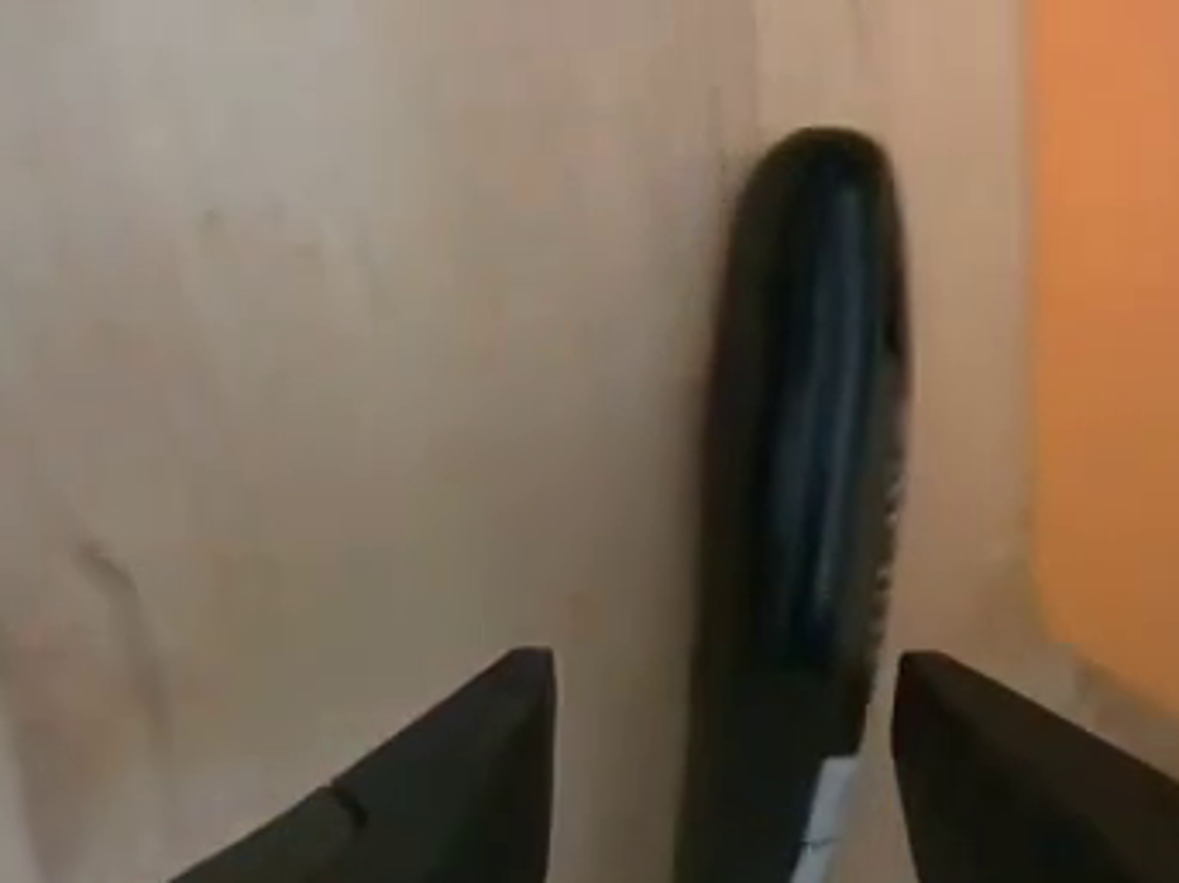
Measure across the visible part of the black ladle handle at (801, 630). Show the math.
Physical size: about 2.0 cm
Opposite edges: (696, 617), (880, 640)
Apparent size = sqrt((880 - 696)^2 + (640 - 617)^2) = 185 px
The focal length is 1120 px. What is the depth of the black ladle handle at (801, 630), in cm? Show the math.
Depth = focal length * physical size / apparent size = 1120 * 2.0 / 185 = 12.1 cm
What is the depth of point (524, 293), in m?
0.127
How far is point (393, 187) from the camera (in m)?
0.120
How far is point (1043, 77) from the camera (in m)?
0.145
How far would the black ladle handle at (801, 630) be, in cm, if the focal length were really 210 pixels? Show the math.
Depth = focal length * physical size / apparent size = 210 * 2.0 / 185 = 2.3 cm
